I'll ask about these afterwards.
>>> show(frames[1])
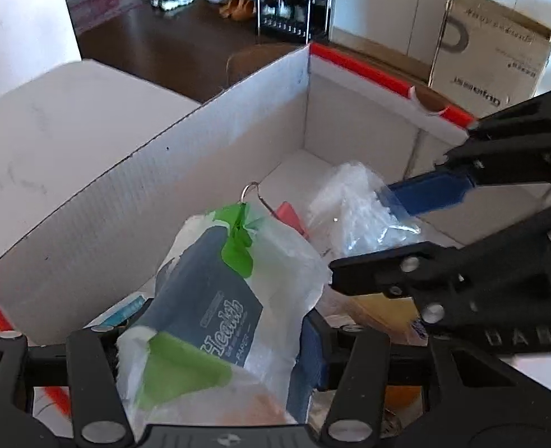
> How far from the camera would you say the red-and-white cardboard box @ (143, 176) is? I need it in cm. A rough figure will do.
23cm
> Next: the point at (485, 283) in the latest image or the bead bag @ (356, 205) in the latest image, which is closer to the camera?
the point at (485, 283) in the latest image
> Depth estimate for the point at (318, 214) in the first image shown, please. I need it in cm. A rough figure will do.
19cm
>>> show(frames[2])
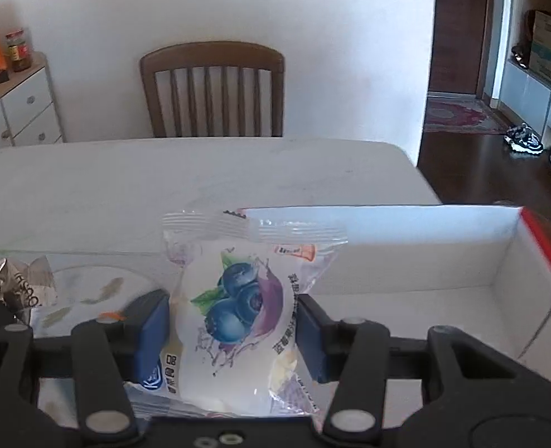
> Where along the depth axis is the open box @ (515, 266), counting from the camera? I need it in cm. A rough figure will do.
37cm
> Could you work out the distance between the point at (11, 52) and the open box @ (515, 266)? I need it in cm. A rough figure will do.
144cm
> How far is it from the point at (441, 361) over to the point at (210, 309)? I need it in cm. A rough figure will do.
8cm
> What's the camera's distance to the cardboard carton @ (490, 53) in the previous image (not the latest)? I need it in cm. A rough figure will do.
135cm
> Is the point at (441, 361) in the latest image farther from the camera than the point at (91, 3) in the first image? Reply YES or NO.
NO
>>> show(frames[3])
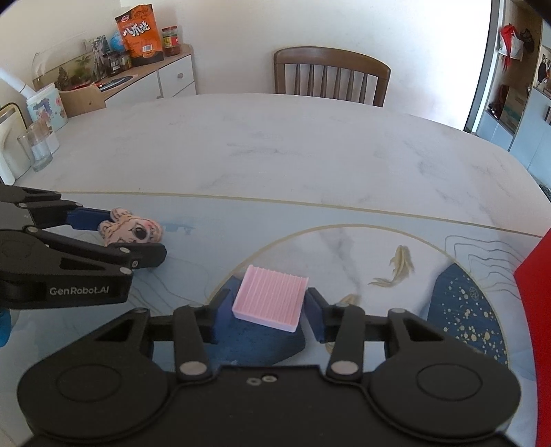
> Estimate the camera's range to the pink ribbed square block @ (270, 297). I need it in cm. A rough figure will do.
15cm
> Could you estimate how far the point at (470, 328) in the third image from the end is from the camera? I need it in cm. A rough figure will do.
10cm
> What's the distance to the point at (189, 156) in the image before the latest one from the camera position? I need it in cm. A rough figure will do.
66cm
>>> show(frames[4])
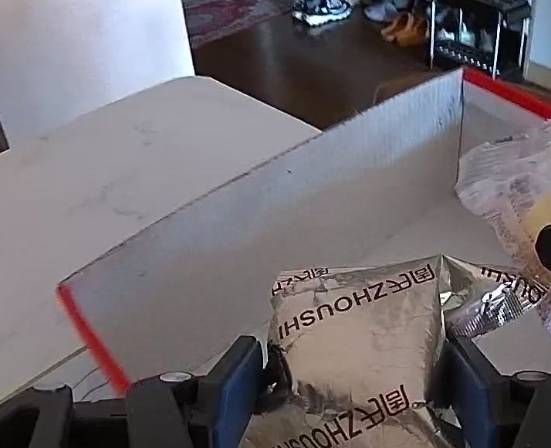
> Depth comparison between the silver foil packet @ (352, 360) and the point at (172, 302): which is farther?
the point at (172, 302)
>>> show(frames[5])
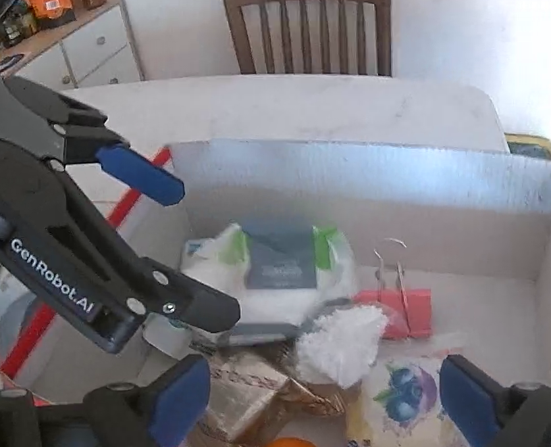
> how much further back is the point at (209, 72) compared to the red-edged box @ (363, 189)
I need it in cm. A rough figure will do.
113cm
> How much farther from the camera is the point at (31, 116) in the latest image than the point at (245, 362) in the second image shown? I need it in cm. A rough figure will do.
8cm
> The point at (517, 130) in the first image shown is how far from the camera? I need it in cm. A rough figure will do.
17cm
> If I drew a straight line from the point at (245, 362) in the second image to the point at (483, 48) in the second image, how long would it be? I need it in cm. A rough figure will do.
332cm
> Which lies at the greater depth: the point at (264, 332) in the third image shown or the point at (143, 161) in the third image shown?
the point at (143, 161) in the third image shown
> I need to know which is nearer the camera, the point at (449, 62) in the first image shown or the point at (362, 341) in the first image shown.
the point at (362, 341) in the first image shown
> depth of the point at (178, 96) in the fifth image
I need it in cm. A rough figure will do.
69cm
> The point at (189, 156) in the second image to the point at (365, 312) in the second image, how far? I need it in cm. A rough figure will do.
40cm
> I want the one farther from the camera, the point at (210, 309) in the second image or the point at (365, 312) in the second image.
the point at (365, 312) in the second image
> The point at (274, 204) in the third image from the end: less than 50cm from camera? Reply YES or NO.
YES
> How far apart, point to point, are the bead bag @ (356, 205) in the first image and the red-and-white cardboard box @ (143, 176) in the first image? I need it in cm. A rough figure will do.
12cm
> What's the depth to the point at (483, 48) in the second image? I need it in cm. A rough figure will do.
268cm
